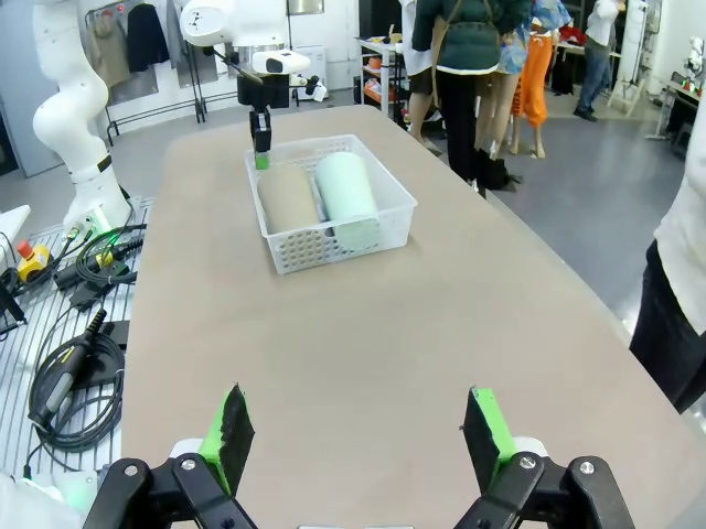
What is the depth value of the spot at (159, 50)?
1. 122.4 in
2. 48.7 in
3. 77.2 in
1
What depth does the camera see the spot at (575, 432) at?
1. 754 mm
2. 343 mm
2
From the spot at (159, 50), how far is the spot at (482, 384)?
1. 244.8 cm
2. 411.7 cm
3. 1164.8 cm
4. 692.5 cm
2
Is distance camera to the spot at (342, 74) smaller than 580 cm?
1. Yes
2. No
1
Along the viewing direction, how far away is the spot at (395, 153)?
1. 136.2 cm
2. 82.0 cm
2
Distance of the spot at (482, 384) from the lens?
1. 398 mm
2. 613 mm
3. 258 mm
1
